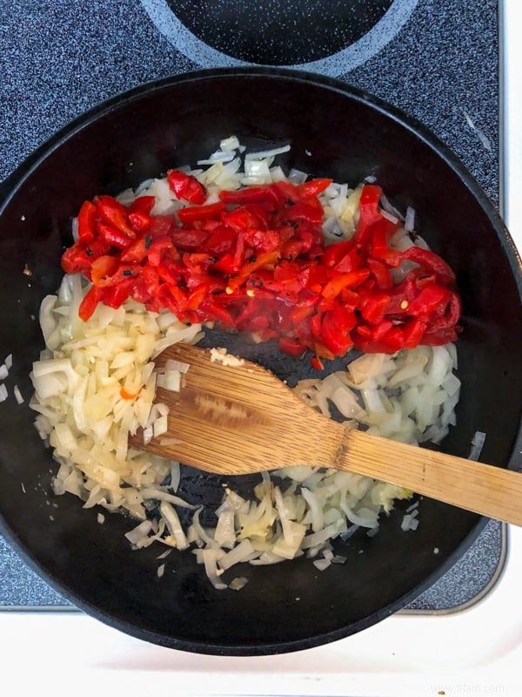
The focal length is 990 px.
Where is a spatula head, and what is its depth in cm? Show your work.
Position in the image: (237, 418)
Opposite edges: (156, 395), (335, 444)
Apparent span = √((335 − 156)² + (444 − 395)²) = 186 px
Real span ≈ 9.8 cm
Distance from the camera = focal length × real span ÷ apparent span = 990 × 9.8 ÷ 186 = 52.2 cm
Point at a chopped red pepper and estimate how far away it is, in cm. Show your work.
Position in the image: (267, 267)
Opposite edges: (79, 236), (458, 302)
Apparent span = √((458 − 79)² + (302 − 236)²) = 385 px
Real span ≈ 20.1 cm
Distance from the camera = focal length × real span ÷ apparent span = 990 × 20.1 ÷ 385 = 51.7 cm
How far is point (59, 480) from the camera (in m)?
0.529
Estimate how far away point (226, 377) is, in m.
0.533
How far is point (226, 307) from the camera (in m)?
0.532
